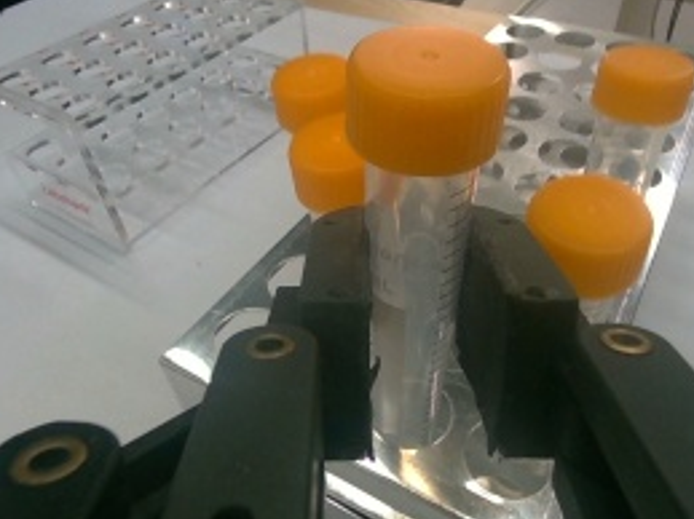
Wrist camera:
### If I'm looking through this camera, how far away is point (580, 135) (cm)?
20.9 centimetres

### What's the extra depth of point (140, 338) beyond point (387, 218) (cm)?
16.9 centimetres

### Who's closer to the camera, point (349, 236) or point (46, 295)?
point (349, 236)

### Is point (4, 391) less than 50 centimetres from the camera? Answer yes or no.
yes

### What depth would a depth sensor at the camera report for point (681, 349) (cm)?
22.8 centimetres

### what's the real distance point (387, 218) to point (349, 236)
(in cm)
1.5 centimetres

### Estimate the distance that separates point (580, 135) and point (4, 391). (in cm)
24.3 centimetres

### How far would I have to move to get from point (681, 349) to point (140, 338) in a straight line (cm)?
22.4 centimetres

